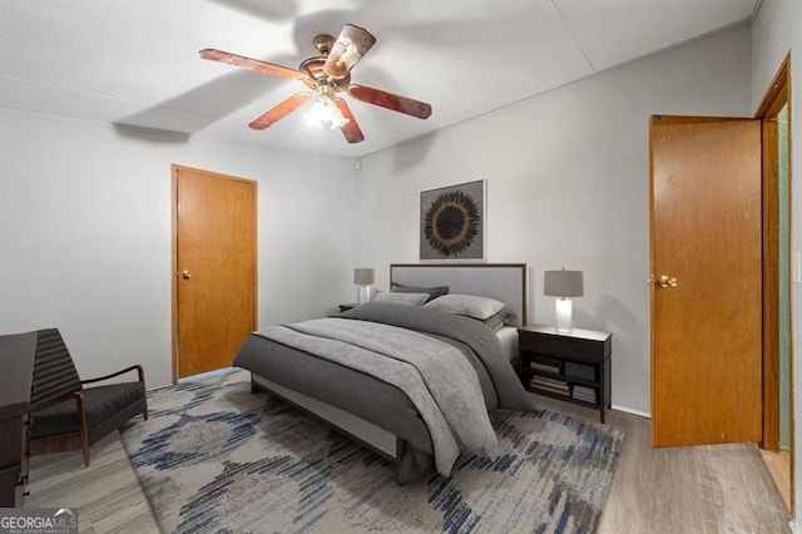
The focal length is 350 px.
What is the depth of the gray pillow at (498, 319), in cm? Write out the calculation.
Opposite edges: (489, 327), (514, 311)
Physical size ~ 27.6 cm
Size in the image = sqrt((514 - 489)**2 + (327 - 311)**2) = 30 px
Depth = focal length * physical size / size in the image = 350 * 27.6 / 30 = 322.0 cm
